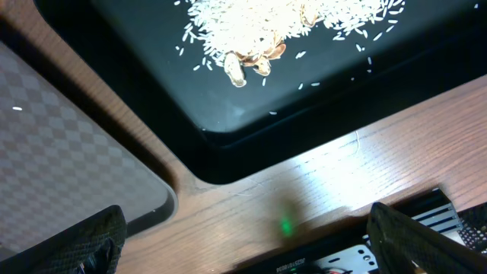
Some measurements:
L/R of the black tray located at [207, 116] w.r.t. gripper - left
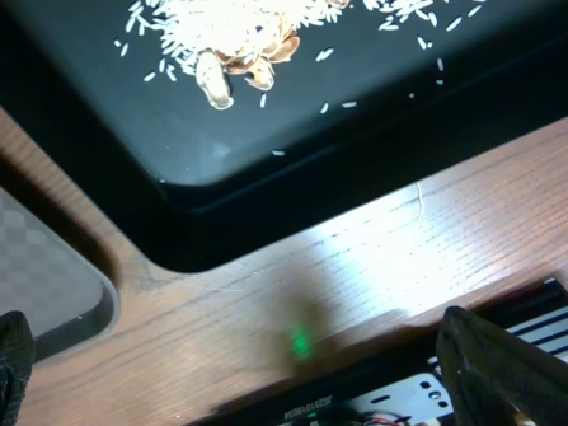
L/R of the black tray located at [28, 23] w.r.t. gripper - left
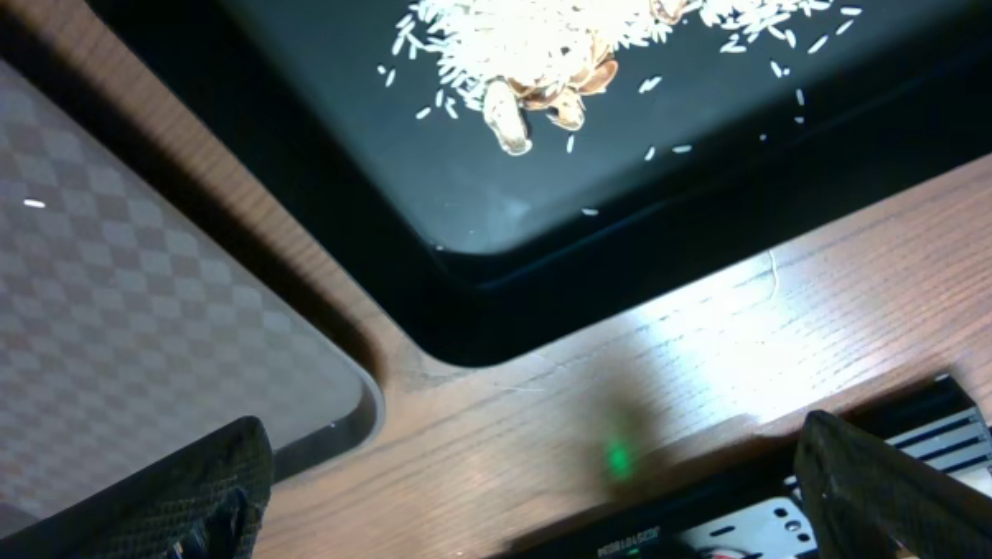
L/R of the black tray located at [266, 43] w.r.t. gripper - left
